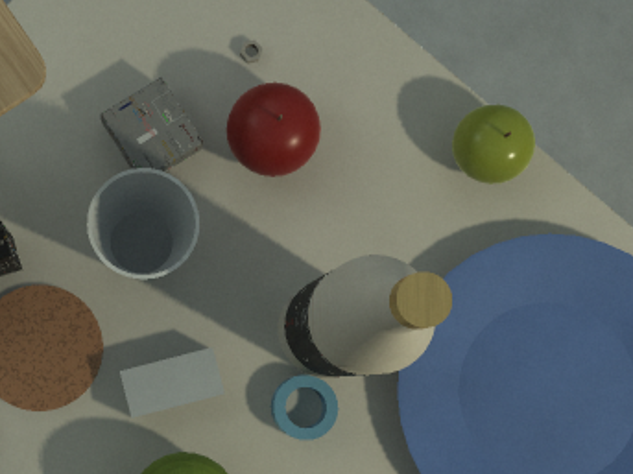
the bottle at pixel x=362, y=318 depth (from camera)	67.7 cm
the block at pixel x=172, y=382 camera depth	85.4 cm
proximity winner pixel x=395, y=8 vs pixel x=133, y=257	pixel x=133, y=257
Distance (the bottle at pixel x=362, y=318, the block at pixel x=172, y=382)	23.2 cm
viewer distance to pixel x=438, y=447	89.4 cm
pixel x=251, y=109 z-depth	85.6 cm
